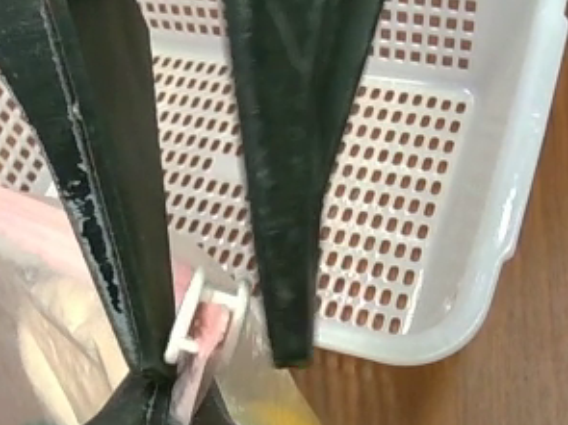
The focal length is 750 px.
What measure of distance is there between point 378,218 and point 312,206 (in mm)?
379

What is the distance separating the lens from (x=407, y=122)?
0.509 metres

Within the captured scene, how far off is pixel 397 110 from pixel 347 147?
0.043m

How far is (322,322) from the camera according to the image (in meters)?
0.340

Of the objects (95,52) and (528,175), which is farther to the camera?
(528,175)

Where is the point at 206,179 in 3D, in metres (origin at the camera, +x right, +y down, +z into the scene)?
(-0.053, -0.022, 0.510)

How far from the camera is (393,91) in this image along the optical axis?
0.519m

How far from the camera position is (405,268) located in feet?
1.484

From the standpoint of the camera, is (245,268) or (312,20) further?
(245,268)

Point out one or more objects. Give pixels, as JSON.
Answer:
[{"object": "bag", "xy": [52, 310]}, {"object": "slider", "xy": [203, 322]}]

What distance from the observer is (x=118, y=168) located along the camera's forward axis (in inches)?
4.12

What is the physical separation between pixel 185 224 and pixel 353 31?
1.212ft

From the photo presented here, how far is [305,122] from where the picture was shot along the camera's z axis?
3.82 inches

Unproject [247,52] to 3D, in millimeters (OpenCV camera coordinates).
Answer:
(-5, -20, 93)

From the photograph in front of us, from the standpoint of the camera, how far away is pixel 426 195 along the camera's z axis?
474 mm

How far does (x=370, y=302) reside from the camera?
44.5 centimetres

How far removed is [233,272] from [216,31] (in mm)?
192

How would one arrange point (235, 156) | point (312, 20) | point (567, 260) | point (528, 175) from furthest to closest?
point (235, 156) > point (567, 260) > point (528, 175) > point (312, 20)
